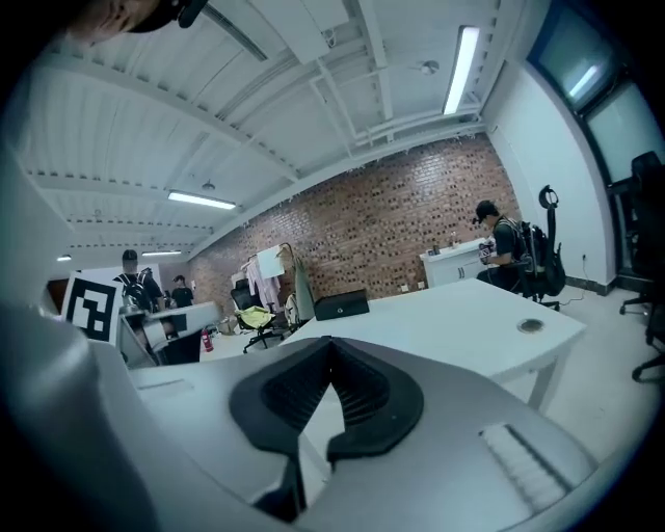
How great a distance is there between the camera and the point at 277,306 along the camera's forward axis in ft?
8.420

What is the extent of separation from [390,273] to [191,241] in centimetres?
561.8

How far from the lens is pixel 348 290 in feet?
8.006

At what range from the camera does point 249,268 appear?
245.3 cm

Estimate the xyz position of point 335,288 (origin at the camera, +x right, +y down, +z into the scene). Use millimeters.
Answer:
(28, 459, 2523)

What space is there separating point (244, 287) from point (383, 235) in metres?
2.345

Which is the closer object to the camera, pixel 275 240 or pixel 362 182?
pixel 362 182

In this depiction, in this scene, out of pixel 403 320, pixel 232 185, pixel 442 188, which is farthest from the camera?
pixel 232 185

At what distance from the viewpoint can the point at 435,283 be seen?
1595 mm

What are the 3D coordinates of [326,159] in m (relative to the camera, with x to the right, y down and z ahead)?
(-0.115, -1.772, 2.482)

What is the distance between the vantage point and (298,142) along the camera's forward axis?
1959 mm

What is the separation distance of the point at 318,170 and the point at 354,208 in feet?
3.192

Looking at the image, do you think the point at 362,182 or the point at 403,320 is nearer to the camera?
the point at 403,320

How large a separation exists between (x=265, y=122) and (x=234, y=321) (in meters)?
3.693

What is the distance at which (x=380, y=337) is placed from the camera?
40.5 centimetres

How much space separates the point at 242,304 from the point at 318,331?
2.262 metres

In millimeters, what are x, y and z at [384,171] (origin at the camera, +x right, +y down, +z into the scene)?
(780, -1335, 2128)

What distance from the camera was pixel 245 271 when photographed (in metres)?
2.995

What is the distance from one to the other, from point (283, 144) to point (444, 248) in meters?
2.723

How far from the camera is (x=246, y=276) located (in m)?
2.964

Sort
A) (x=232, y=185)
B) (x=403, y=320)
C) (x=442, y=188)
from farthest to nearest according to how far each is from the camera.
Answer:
1. (x=232, y=185)
2. (x=442, y=188)
3. (x=403, y=320)

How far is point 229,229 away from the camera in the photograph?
3377mm

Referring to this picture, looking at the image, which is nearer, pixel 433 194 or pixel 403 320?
pixel 403 320
